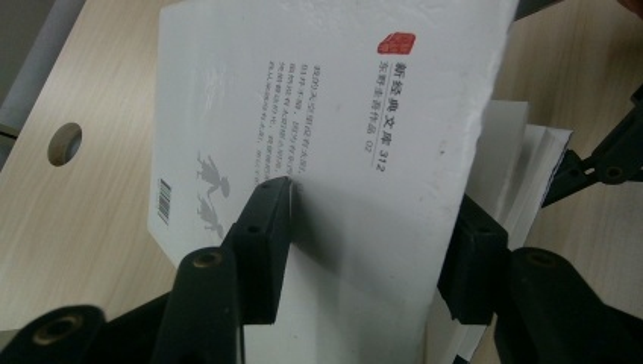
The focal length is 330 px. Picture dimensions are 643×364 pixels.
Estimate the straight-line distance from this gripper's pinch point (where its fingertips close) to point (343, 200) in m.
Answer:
0.024

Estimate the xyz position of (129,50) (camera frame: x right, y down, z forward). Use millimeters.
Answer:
(-207, -142, 355)

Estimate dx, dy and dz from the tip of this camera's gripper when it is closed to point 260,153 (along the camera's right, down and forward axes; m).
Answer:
(-0.033, -0.017, 0.008)

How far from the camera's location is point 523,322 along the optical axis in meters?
0.061

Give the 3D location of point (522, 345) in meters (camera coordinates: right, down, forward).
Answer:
(0.038, 0.031, 0.061)

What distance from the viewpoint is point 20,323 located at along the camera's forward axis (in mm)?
299

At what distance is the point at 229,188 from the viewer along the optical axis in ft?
0.482

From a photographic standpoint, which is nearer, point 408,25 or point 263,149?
point 408,25

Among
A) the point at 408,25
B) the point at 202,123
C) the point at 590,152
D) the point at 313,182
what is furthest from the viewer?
the point at 590,152

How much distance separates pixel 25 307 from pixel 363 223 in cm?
37.3

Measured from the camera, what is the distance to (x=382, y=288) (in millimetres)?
82

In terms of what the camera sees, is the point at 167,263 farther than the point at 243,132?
Yes

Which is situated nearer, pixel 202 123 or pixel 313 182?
pixel 313 182

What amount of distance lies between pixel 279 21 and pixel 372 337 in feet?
0.309

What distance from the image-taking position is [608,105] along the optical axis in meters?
0.195

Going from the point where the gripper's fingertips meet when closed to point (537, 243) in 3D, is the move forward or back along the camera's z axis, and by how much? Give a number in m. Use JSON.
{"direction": "forward", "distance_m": 0.075}

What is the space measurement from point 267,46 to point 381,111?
0.167 feet

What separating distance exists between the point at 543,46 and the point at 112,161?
37.0cm

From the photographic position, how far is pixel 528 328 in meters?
0.055

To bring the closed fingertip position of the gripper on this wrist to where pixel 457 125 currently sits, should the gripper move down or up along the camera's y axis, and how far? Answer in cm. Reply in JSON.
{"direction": "up", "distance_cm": 1.8}

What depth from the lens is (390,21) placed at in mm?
77

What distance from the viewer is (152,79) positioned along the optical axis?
331 mm

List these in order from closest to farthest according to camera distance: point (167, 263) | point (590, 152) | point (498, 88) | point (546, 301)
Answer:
point (546, 301), point (590, 152), point (498, 88), point (167, 263)

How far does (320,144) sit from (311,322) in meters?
0.054

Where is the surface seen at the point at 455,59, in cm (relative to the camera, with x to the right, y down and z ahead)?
(2.8, -2.5, 6.8)

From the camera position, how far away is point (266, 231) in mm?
74

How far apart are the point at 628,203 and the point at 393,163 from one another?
0.183 meters
